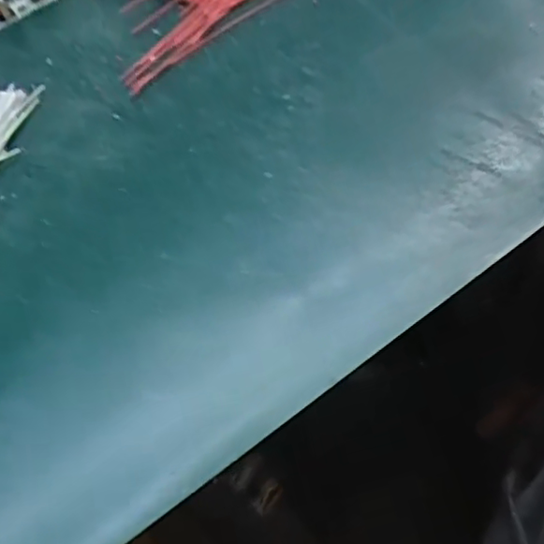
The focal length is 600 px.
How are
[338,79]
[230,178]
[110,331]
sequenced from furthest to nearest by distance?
[338,79] > [230,178] > [110,331]

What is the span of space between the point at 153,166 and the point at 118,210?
34mm

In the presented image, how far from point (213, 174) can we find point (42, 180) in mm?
91

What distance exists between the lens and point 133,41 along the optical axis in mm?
396

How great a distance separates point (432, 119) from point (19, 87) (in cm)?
24.1

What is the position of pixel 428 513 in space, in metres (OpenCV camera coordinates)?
(0.109, 0.168, 0.395)

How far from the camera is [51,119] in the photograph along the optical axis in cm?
36.1

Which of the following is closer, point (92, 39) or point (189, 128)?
point (189, 128)

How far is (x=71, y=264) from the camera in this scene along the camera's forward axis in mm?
304

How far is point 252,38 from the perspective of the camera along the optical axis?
379 millimetres

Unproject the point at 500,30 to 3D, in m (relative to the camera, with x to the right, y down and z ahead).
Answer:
(0.143, -0.149, 0.382)

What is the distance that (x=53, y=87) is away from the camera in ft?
1.246

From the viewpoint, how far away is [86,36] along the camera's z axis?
39.8cm

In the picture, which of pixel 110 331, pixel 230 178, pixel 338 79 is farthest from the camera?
pixel 338 79

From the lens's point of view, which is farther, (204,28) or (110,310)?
(204,28)

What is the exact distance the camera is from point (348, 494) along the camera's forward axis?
415 mm

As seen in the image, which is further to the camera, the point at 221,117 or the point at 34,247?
the point at 221,117

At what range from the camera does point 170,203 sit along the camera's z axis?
32.0cm

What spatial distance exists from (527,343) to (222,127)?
294mm

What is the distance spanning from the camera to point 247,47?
37.6 cm

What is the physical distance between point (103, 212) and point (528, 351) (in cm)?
33.9

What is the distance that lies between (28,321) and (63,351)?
0.89 inches

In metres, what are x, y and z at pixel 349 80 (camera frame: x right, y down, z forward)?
(0.046, -0.110, 0.363)
